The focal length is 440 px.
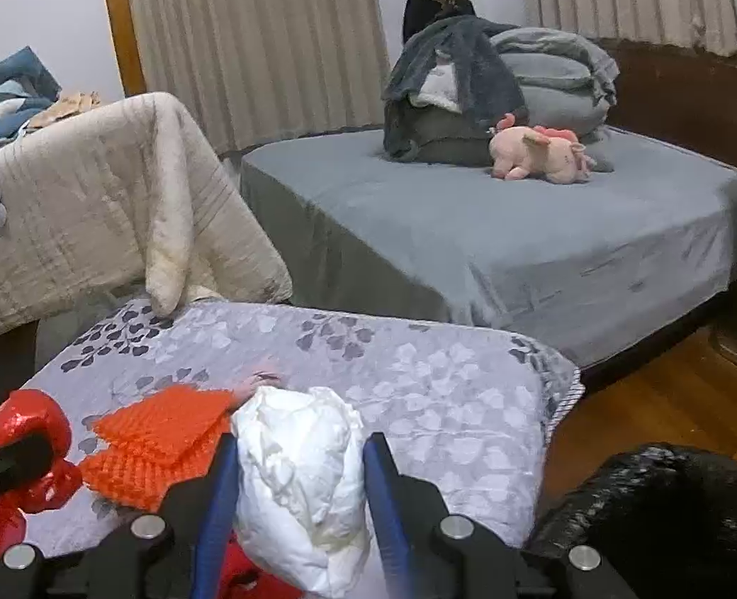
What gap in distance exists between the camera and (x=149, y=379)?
425 mm

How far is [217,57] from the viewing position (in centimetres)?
208.3

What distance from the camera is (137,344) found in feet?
1.60

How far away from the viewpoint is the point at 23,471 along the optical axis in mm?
124

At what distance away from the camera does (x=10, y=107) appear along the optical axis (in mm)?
539

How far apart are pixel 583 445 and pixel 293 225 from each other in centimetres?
106.1

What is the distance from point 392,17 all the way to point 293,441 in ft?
9.93

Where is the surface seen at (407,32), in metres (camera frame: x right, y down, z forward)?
(0.322, -1.764, 2.481)

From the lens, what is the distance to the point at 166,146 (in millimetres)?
511

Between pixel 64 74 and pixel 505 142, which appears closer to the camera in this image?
pixel 505 142

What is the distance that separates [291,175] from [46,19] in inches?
73.42

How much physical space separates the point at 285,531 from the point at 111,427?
0.692 feet

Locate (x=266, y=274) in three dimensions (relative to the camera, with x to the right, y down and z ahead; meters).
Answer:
(-0.171, -0.043, 0.723)

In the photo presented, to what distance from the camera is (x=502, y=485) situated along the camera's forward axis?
0.908ft

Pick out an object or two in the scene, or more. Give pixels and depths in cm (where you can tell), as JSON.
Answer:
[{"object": "orange knitted cloth", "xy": [159, 437], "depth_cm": 26.2}, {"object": "grey bed", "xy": [477, 224], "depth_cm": 82.1}, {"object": "pink plush toy", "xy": [534, 153], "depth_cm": 111.6}, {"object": "white crumpled paper wad", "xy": [300, 479], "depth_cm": 11.1}, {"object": "black trash bag", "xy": [711, 557]}, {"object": "rack", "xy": [52, 217], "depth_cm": 48.9}]

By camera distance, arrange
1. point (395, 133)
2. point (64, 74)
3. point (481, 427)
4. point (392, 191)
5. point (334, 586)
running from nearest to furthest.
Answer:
point (334, 586)
point (481, 427)
point (392, 191)
point (395, 133)
point (64, 74)

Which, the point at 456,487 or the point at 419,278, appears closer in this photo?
the point at 456,487

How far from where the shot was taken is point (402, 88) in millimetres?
1335
